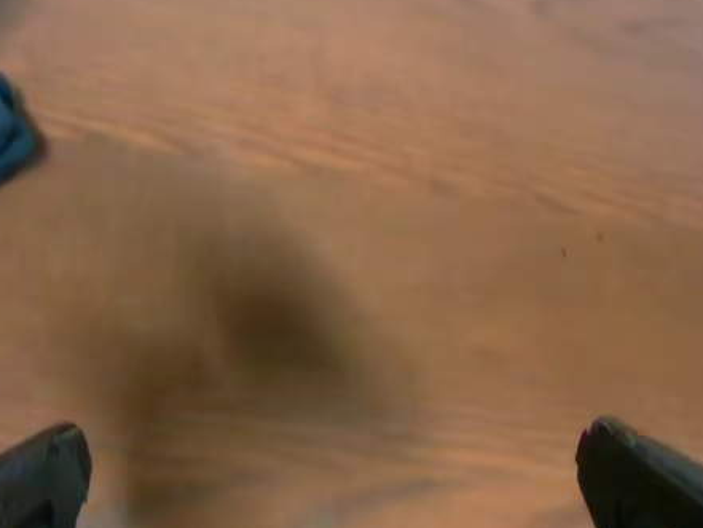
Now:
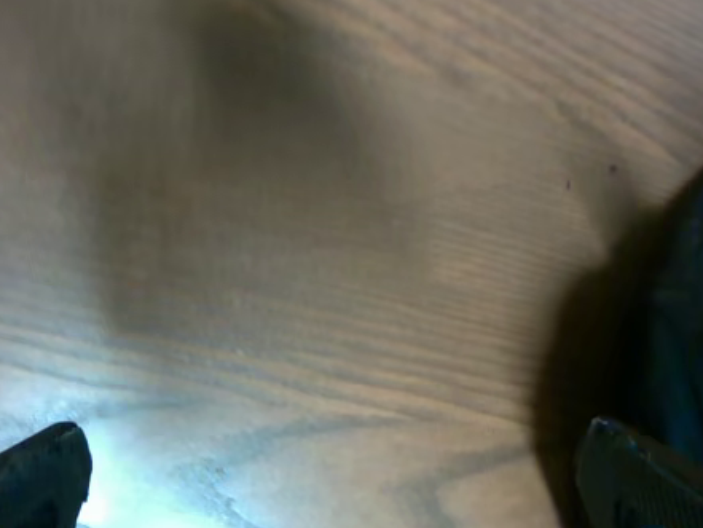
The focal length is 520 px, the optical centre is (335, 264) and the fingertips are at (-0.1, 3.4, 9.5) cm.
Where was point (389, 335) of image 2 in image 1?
[440, 397]
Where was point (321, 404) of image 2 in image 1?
[390, 470]
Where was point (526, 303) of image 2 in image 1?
[561, 355]
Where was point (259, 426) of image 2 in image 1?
[334, 497]
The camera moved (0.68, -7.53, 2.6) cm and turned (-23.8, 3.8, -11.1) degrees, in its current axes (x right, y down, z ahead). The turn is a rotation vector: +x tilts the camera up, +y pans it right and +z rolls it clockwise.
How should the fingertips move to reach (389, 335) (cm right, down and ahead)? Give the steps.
In image 1: (440, 397)
Lens distortion: small
Without the rotation = (440, 397) rotated by (23.8, -3.8, 11.1) degrees = (396, 192)
Disparity in y = 192 − 335 = -143 px
Pixels from centre = 192 − 264 = -72 px
Depth = (focal length × move down − pixels from centre × move ahead) / disparity = (520 × (-7.53) − (-72) × 2.6) / (-143) = (-3915.6 − (-187.2)) / (-143) = -3728.4 / (-143) = 26.1 cm
Right of the camera = (x − centre x) × depth / focal length = (389 − 335) × 26.1 / 520 = 2.7 cm
Down from the camera = (y − centre y) × depth / focal length = (335 − 264) × 26.1 / 520 = 3.6 cm
From the fingertips = (right, down, depth) − fingertips = (2.7, 3.6, 26.1) − (-0.1, 3.4, 9.5) = (2.8, 0.2, 16.6) cm
Between the fingers? no
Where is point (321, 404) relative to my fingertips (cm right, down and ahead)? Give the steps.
In image 1: (390, 470)
Lens distortion: small
Without the rotation = (390, 470) rotated by (23.8, -3.8, 11.1) degrees = (335, 248)
Disparity in y = 248 − 404 = -156 px
Pixels from centre = 248 − 264 = -16 px
Depth = (focal length × move down − pixels from centre × move ahead) / disparity = (520 × (-7.53) − (-16) × 2.6) / (-156) = (-3915.6 − (-41.6)) / (-156) = -3874 / (-156) = 24.8 cm
Right of the camera = (x − centre x) × depth / focal length = (321 − 335) × 24.8 / 520 = -0.7 cm
Down from the camera = (y − centre y) × depth / focal length = (404 − 264) × 24.8 / 520 = 6.7 cm
From the fingertips = (right, down, depth) − fingertips = (-0.7, 6.7, 24.8) − (-0.1, 3.4, 9.5) = (-0.6, 3.3, 15.3) cm
Between the fingers? no
